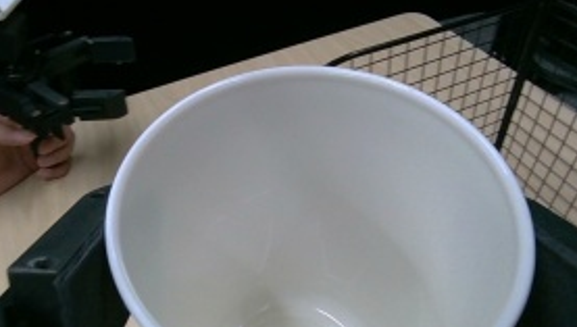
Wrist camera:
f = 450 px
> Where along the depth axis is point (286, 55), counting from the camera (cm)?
approx. 58.3 centimeters
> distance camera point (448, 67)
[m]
approx. 0.534 meters
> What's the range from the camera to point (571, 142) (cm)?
approx. 43.3 centimeters
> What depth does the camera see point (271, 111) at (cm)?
approx. 8.8 centimeters
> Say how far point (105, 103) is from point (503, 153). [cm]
approx. 35.5 centimeters
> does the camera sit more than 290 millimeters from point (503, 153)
yes
